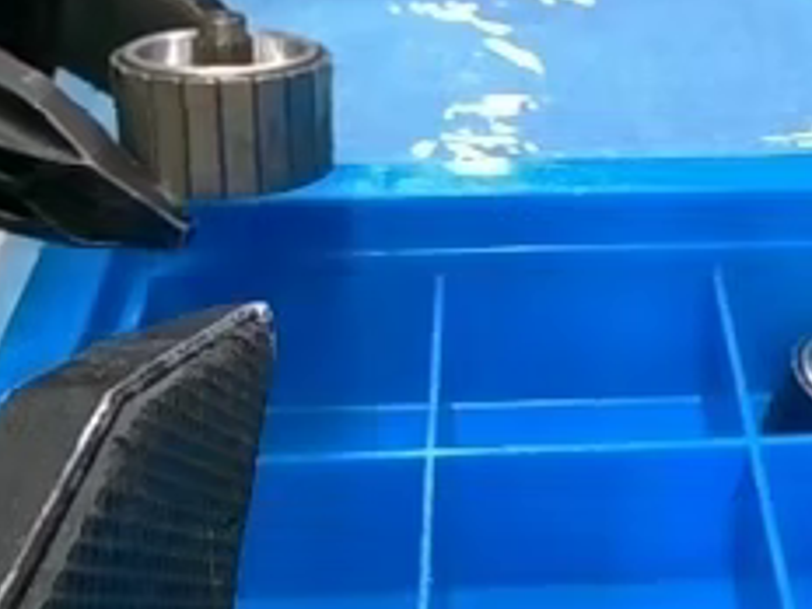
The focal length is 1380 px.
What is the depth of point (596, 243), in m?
0.26
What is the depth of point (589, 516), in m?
0.23
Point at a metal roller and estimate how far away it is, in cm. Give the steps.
Location: (225, 106)
Edge pixels: (120, 110), (330, 110)
Size in the image = 330 - 120 = 210 px
Physical size ~ 3.2 cm
Depth = focal length * physical size / size in the image = 1380 * 3.2 / 210 = 21.0 cm
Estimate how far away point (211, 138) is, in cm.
20.6
